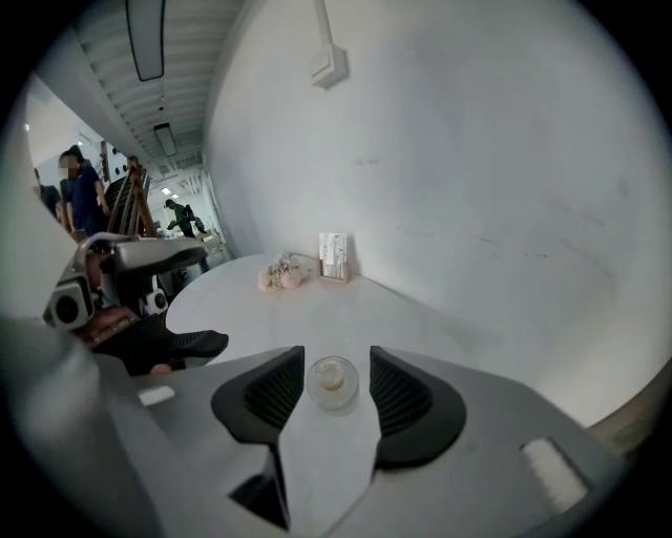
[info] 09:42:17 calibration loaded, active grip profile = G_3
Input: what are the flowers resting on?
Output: a white table
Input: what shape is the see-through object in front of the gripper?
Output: it looks round.
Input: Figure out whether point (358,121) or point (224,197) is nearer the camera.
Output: point (358,121)
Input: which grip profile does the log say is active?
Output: G_3
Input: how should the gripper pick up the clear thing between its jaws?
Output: gently, by its sides
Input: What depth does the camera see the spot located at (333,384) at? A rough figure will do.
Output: Estimated at 15 cm.
